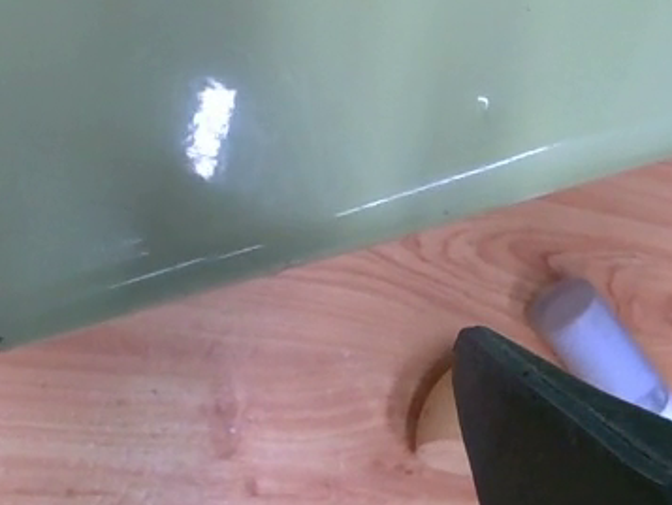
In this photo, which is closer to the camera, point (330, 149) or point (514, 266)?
point (330, 149)

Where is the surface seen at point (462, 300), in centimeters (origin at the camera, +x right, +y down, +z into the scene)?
(5.6, 2.2, 38.4)

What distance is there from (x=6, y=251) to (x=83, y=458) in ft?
0.643

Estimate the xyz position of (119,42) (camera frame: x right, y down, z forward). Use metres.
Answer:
(-0.040, -0.039, 0.146)

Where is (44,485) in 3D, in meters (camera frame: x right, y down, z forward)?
(-0.114, 0.091, 0.306)

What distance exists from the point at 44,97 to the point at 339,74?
5.8cm

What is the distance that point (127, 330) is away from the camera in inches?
12.44

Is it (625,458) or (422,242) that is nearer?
(625,458)

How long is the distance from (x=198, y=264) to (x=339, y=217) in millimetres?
30

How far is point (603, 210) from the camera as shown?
0.415m

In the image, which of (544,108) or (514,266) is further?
(514,266)

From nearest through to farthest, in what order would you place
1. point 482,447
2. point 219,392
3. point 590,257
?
point 482,447 → point 219,392 → point 590,257

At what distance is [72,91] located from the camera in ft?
0.469

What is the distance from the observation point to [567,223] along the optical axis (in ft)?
1.334

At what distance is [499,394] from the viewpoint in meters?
0.129

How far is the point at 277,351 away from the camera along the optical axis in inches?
13.61

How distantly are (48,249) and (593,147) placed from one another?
116 millimetres

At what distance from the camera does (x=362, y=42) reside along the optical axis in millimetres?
163

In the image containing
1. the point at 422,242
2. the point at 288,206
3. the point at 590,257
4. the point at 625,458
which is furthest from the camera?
the point at 590,257

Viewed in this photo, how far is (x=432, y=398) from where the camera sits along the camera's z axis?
1.188ft

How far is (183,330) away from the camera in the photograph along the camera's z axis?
1.072ft

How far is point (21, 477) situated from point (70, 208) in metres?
0.199

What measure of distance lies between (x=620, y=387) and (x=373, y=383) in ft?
0.374
